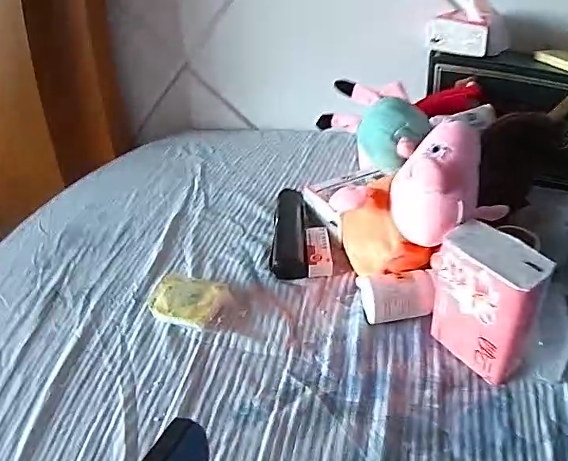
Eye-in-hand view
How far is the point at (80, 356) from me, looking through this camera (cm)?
Its depth is about 45.9 centimeters.

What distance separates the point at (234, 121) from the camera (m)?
That's 0.897 meters.

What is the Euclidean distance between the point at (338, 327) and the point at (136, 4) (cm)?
roughly 71.2 centimeters

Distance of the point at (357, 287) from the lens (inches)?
The camera is 19.7 inches from the point at (357, 287).

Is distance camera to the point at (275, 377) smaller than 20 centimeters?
No.

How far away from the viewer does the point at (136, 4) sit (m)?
Its depth is about 0.815 meters.

